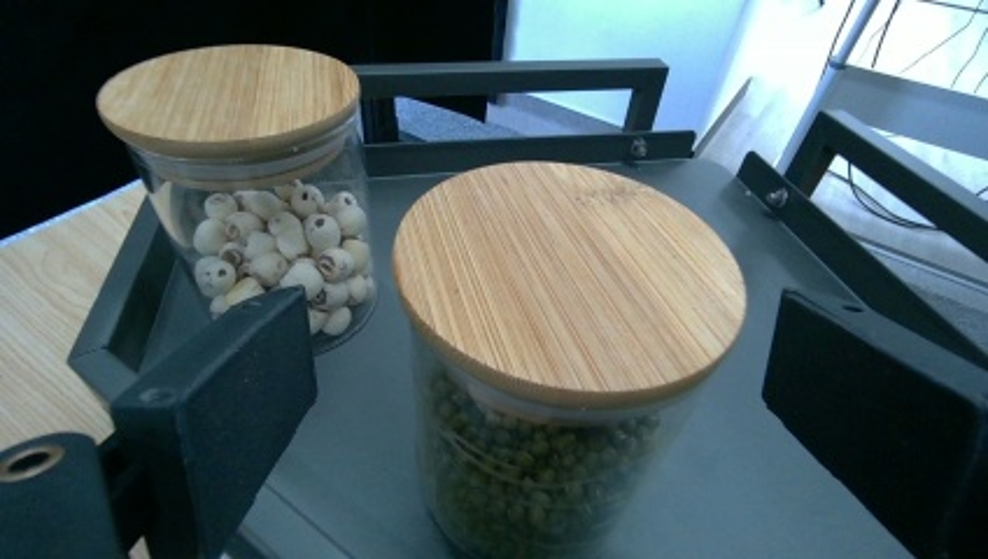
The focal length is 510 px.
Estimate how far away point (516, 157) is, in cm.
27.6
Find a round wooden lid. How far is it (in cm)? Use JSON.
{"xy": [572, 282], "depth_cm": 9.1}
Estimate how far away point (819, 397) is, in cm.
8.2
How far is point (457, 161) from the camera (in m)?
0.271
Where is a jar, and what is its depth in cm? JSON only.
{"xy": [231, 117], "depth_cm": 12.7}
